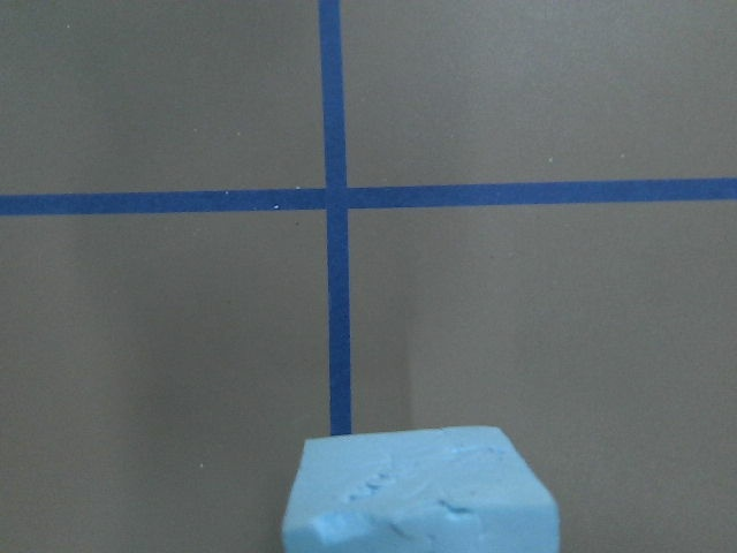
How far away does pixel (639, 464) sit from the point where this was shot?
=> ~24.4 centimetres
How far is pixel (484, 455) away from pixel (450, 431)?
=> ~1.9 centimetres
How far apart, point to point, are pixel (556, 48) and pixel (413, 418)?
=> ~18.5 centimetres
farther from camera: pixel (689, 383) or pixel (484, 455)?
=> Pixel (689, 383)
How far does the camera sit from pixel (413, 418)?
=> ~24.8 centimetres
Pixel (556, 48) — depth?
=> ~24.8 centimetres
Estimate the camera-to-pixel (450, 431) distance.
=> ~16.4 centimetres
